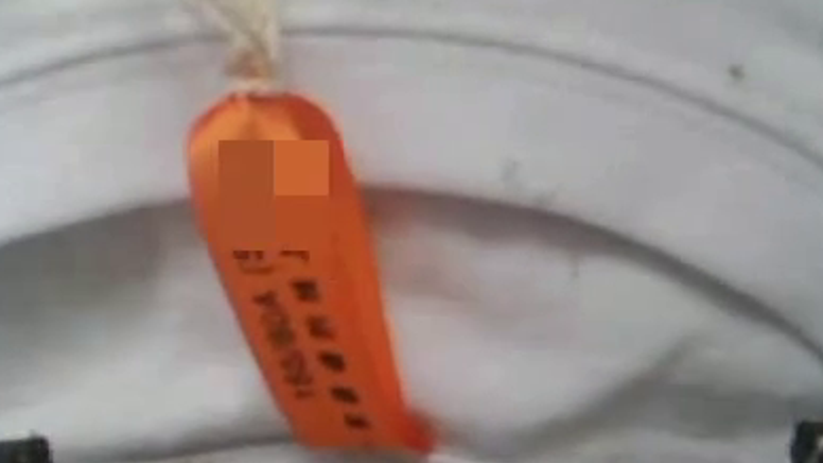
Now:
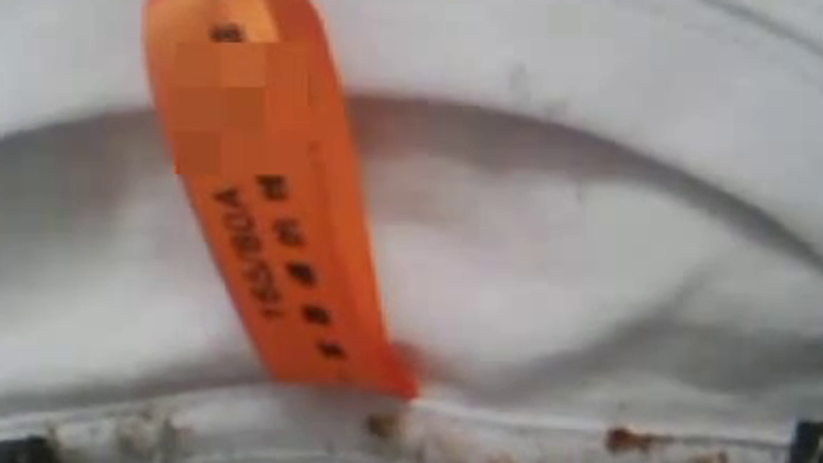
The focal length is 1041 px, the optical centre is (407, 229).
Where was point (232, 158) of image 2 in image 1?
[265, 260]
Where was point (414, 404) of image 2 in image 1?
[430, 459]
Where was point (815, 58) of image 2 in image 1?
[788, 148]
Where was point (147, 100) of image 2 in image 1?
[183, 197]
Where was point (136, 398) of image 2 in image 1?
[177, 456]
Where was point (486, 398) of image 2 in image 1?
[491, 452]
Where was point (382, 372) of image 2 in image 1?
[401, 432]
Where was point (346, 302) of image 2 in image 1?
[367, 374]
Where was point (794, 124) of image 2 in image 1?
[769, 208]
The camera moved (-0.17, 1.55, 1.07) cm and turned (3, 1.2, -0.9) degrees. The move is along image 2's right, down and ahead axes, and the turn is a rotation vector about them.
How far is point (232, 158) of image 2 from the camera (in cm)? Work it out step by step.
Match in image 1: (265, 260)
Lens distortion: small
Corrected for the turn = (265, 260) rotated by (-3, -1.2, 0.9) degrees = (241, 312)
Shift in y = 312 - 158 = 154 px
Pixels from centre = 312 - 229 = 83 px
Depth = (focal length * move down - pixels from centre * move ahead) / shift = (1041 * 1.55 - 83 * 1.07) / 154 = (1613.55 - 88.81) / 154 = 1524.74 / 154 = 9.9 cm
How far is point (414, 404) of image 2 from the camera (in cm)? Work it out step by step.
Match in image 1: (430, 459)
Lens distortion: small
Corrected for the turn = (430, 459) rotated by (-3, -1.2, 0.9) degrees = (404, 517)
Shift in y = 517 - 404 = 113 px
Pixels from centre = 517 - 229 = 288 px
Depth = (focal length * move down - pixels from centre * move ahead) / shift = (1041 * 1.55 - 288 * 1.07) / 113 = (1613.55 - 308.16) / 113 = 1305.39 / 113 = 11.6 cm
